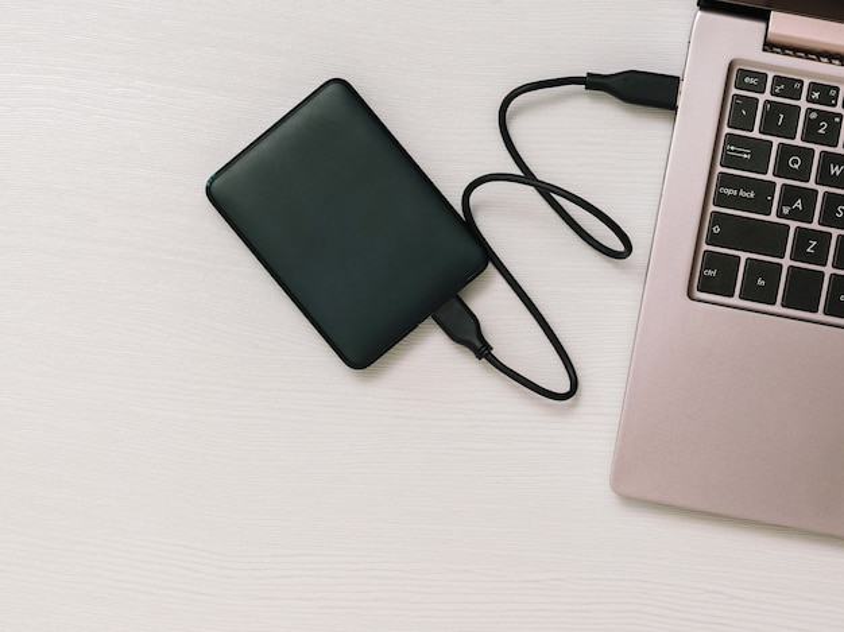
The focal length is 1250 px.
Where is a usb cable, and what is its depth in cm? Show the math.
Location: (552, 197)
Edges: (484, 359), (616, 73)
Size in pixels = sqrt((616 - 484)^2 + (359 - 73)^2) = 315 px
True size: about 14.2 cm
Depth = focal length * true size / size in pixels = 1250 * 14.2 / 315 = 56.3 cm
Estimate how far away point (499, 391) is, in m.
0.58
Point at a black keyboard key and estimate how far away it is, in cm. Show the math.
Location: (747, 235)
Edges: (708, 227), (786, 241)
Size in pixels = sqrt((786 - 708)^2 + (241 - 227)^2) = 79 px
True size: about 3.4 cm
Depth = focal length * true size / size in pixels = 1250 * 3.4 / 79 = 53.8 cm
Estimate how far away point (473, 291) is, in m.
0.58
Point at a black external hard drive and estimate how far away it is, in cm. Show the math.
Location: (347, 223)
Edges: (271, 128), (425, 317)
Size in pixels = sqrt((425 - 271)^2 + (317 - 128)^2) = 244 px
True size: about 11.1 cm
Depth = focal length * true size / size in pixels = 1250 * 11.1 / 244 = 56.9 cm
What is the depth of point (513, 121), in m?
0.58
